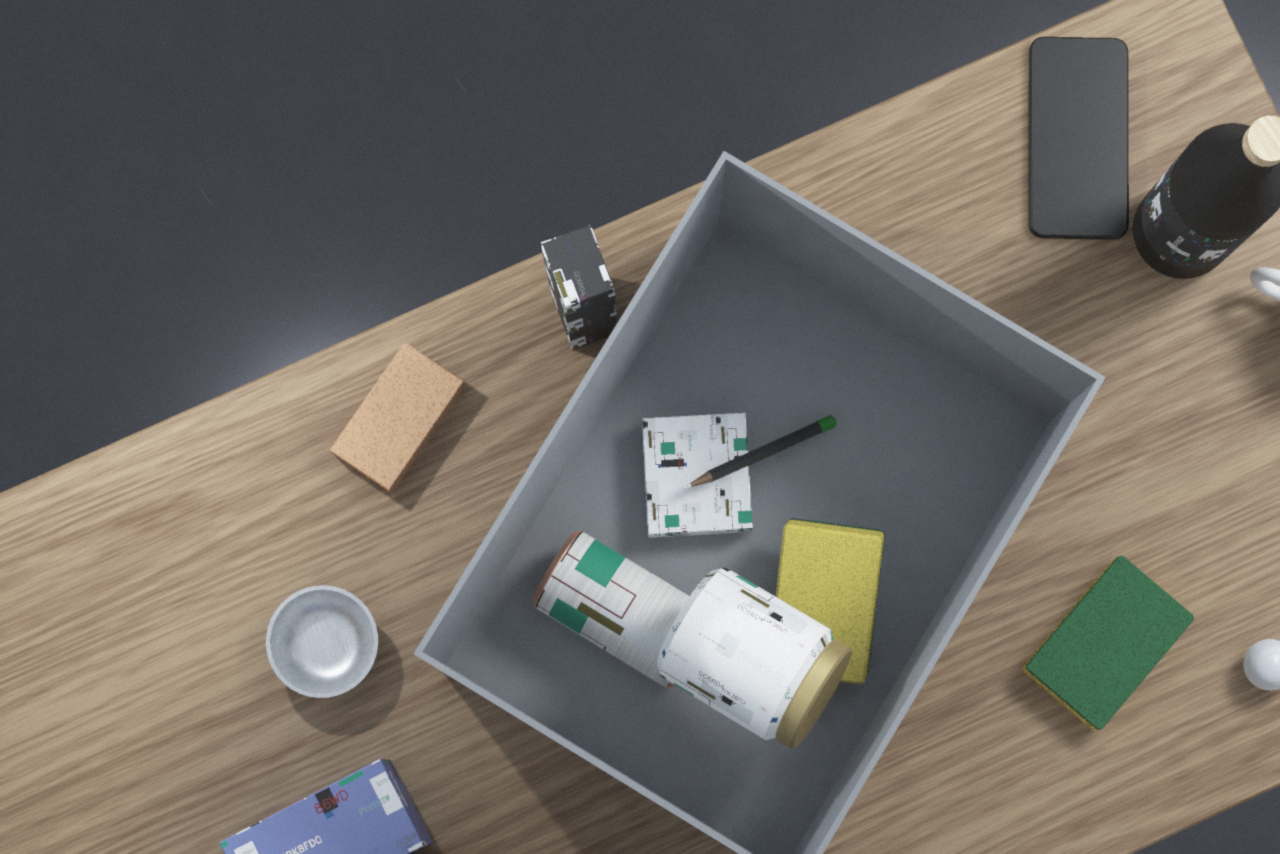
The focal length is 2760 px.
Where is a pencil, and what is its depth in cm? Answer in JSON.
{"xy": [765, 451], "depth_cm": 204.1}
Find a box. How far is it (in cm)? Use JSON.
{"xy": [686, 461], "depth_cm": 204.1}
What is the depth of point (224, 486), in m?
2.072
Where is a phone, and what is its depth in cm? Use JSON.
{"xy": [1078, 138], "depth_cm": 209.4}
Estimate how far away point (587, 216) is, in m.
2.878
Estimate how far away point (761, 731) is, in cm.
190.8
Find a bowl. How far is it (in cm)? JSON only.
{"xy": [322, 641], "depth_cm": 205.3}
